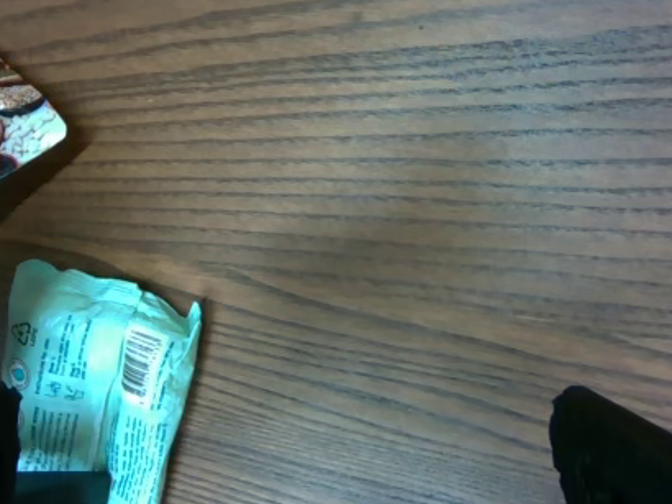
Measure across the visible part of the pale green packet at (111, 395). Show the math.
Actual size: about 7.6 cm
Edge pixels: (4, 370), (181, 412)
Size in the image = sqrt((181 - 4)^2 + (412 - 370)^2) = 182 px
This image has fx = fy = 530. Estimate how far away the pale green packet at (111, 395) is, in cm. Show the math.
Depth = focal length * actual size / size in the image = 530 * 7.6 / 182 = 22.1 cm
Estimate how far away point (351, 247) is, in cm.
20.1
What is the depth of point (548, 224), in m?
0.183
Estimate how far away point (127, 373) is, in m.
0.205
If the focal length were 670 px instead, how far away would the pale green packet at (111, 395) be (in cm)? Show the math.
Depth = focal length * actual size / size in the image = 670 * 7.6 / 182 = 28.0 cm
